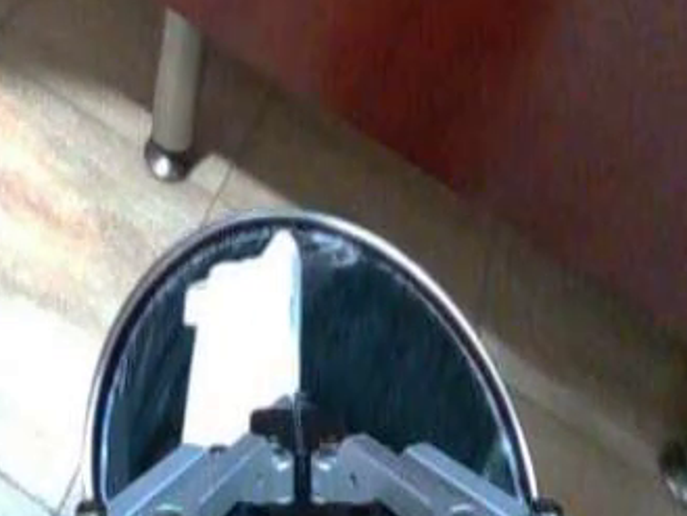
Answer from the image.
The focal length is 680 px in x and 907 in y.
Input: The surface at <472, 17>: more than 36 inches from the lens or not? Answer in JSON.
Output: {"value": false}
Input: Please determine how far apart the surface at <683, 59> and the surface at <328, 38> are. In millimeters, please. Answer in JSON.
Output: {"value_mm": 243}
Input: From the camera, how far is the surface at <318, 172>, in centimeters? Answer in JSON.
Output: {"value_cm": 80.7}
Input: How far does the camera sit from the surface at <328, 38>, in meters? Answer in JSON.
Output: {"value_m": 0.533}
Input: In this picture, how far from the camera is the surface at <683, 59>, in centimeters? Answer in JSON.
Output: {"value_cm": 46.6}
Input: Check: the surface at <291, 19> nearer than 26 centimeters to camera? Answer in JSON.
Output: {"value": false}
